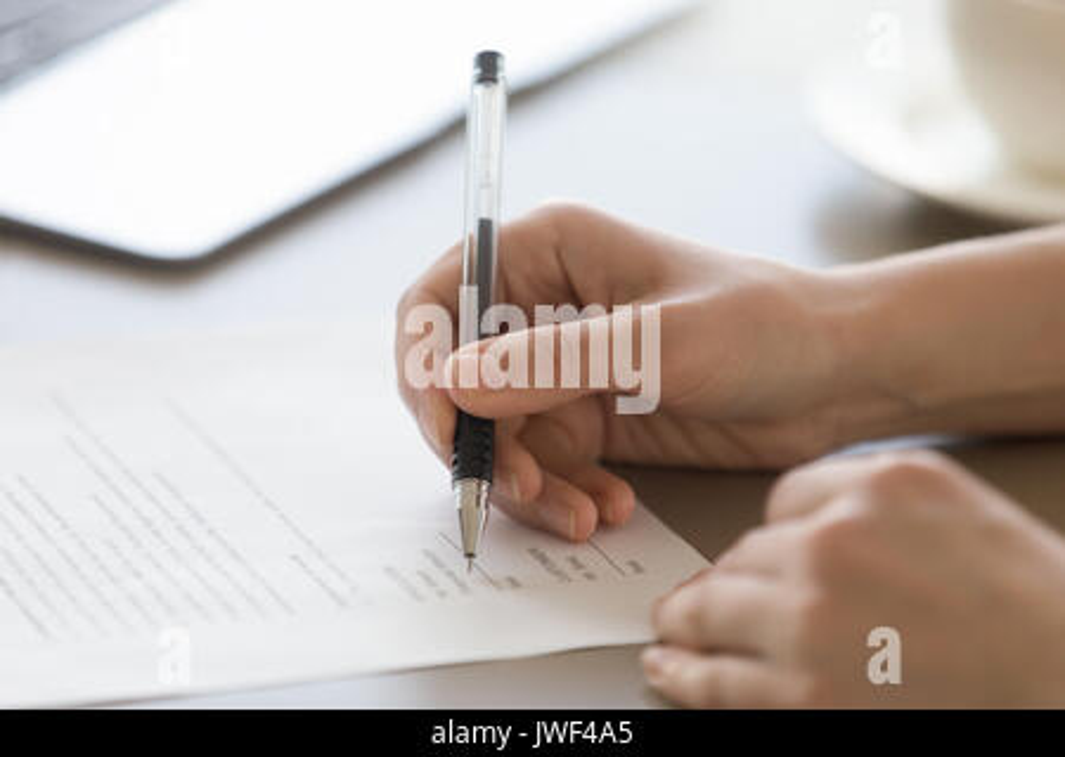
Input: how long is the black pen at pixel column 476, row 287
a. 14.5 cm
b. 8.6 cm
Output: a. 14.5 cm
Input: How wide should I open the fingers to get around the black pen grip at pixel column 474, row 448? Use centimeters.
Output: 1.0 cm.
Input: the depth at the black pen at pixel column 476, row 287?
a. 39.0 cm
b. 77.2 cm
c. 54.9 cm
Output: b. 77.2 cm
